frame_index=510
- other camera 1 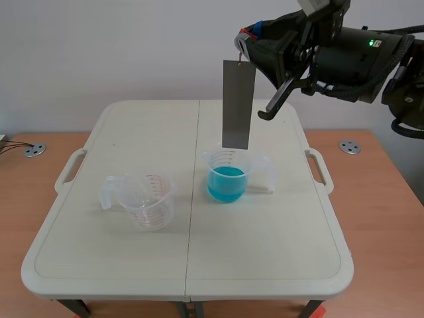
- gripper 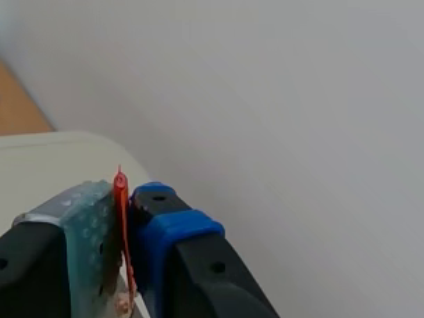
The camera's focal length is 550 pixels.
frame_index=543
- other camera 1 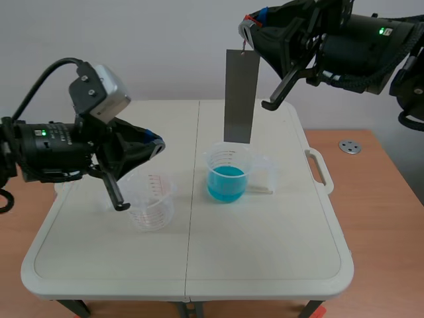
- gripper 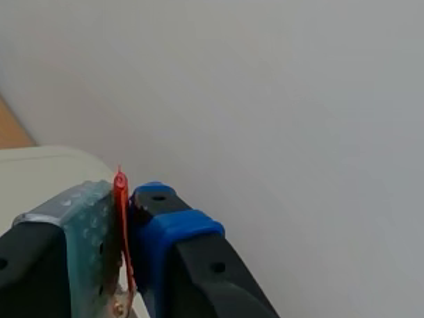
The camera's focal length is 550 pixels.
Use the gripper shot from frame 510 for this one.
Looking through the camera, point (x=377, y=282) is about 60.7 centimetres away.
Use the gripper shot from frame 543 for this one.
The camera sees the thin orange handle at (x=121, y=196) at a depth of 12.3 centimetres.
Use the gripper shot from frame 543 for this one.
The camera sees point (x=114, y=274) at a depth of 12.6 centimetres.
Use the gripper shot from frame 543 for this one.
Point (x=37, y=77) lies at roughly 94.1 centimetres from the camera.
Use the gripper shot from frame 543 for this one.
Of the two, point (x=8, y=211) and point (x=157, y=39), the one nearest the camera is point (x=8, y=211).
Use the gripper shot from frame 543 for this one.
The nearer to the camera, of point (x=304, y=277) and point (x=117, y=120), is point (x=304, y=277).
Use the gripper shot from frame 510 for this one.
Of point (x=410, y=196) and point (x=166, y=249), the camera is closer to point (x=166, y=249).
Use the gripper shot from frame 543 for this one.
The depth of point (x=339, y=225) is 61.9 centimetres.
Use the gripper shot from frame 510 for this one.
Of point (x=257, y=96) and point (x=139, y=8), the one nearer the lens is point (x=257, y=96).
